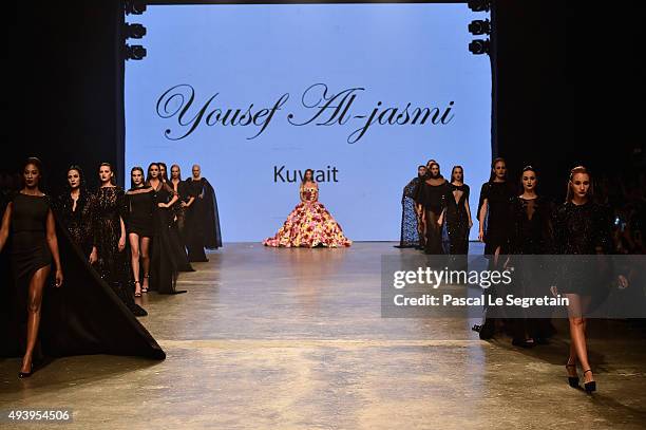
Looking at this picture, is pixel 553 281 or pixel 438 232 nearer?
pixel 553 281

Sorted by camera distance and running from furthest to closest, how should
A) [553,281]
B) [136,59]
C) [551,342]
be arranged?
[136,59], [551,342], [553,281]

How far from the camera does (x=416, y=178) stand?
18.5 meters

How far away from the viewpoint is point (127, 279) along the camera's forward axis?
27.6 feet

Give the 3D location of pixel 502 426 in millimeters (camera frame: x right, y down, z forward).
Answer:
(866, 1016, 4535)

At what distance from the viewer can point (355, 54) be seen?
19719 mm

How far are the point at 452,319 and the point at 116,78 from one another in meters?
7.28

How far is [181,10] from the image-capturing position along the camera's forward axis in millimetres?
19719

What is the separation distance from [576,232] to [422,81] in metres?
14.2

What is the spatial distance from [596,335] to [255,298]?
12.1 ft

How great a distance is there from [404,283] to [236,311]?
11.0 feet

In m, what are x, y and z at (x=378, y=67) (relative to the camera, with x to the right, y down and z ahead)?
(1.16, -3.09, 19.69)

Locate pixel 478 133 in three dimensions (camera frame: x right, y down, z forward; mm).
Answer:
(3207, -1674, 19406)

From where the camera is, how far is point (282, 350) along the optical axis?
6684mm

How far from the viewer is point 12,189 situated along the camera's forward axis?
34.5ft

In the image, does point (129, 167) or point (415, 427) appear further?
point (129, 167)

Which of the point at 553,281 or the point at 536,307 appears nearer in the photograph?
the point at 553,281

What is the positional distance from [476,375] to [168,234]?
17.9ft

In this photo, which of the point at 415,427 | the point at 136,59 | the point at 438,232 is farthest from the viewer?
the point at 136,59

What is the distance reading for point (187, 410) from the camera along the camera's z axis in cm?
491

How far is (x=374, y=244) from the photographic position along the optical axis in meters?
19.0

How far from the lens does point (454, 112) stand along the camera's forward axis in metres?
19.5

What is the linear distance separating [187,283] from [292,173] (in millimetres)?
8479
